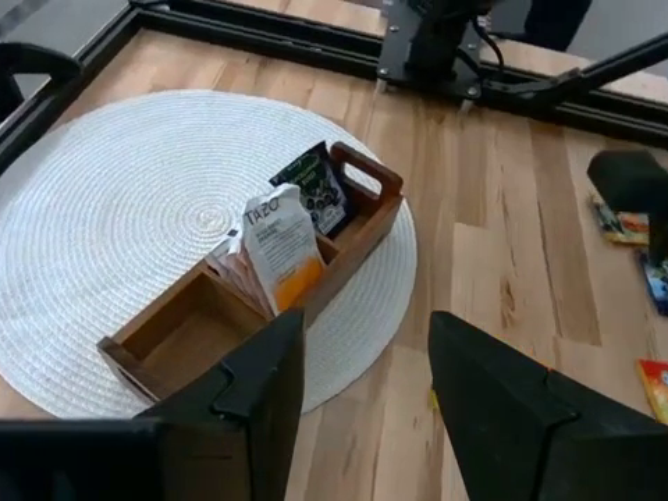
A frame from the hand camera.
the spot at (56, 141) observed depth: 0.433 meters
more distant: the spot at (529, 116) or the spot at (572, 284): The spot at (529, 116)
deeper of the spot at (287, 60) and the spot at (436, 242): The spot at (287, 60)
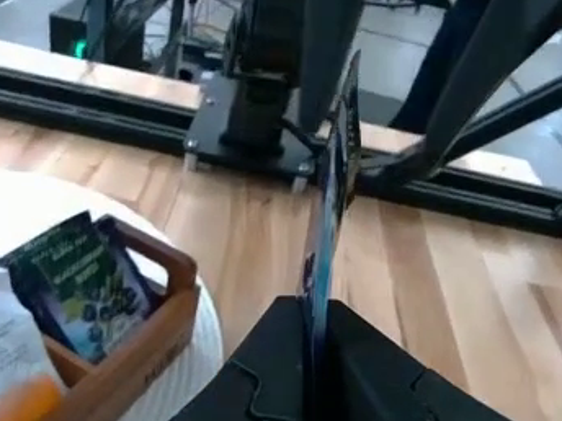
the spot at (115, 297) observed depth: 0.295 meters
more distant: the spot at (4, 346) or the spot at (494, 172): The spot at (494, 172)
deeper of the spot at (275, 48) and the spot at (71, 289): The spot at (275, 48)
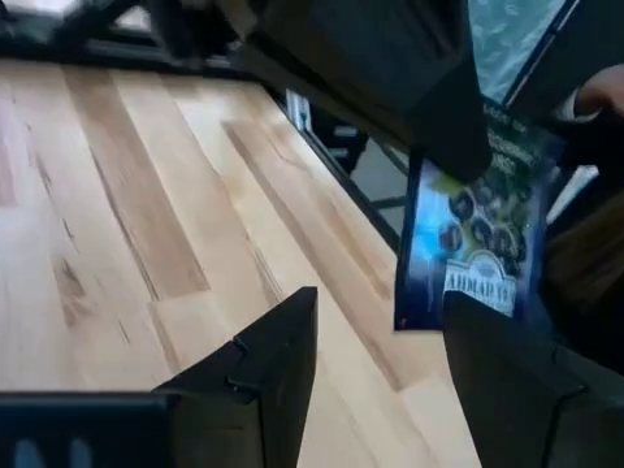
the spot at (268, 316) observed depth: 0.087 meters
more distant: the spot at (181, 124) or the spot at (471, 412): The spot at (181, 124)
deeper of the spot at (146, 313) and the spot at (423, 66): The spot at (146, 313)
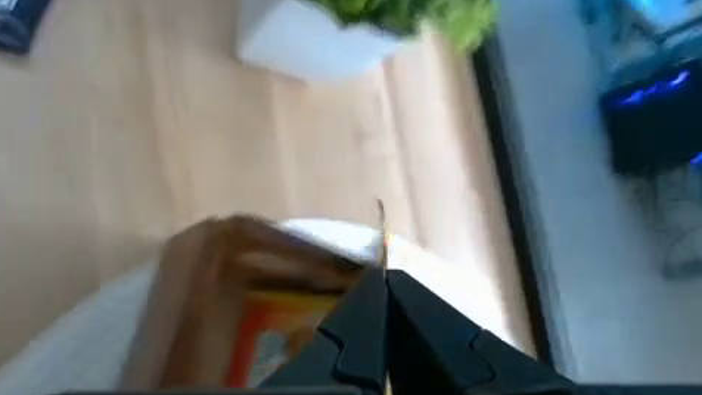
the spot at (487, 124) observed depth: 0.376 meters
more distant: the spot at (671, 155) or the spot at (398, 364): The spot at (671, 155)
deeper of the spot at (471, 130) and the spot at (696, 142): The spot at (696, 142)
